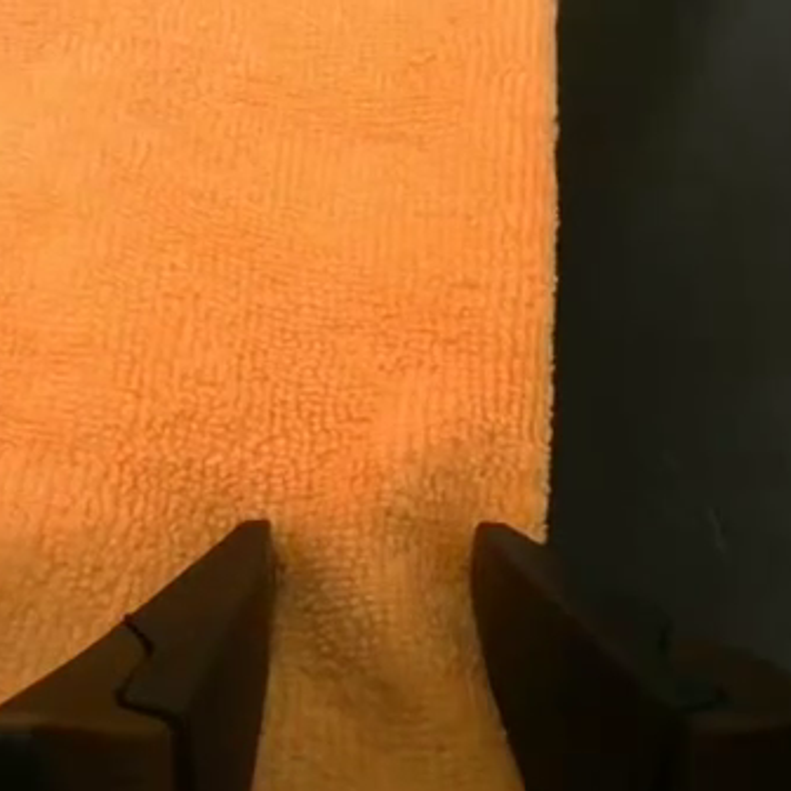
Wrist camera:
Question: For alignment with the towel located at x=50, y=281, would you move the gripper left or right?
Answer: left

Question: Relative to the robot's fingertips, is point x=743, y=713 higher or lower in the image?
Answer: lower

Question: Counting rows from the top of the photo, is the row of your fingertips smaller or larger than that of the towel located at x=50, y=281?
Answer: larger

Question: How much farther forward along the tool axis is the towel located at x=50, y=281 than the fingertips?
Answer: about 2.1cm

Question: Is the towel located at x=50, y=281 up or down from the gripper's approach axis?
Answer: up

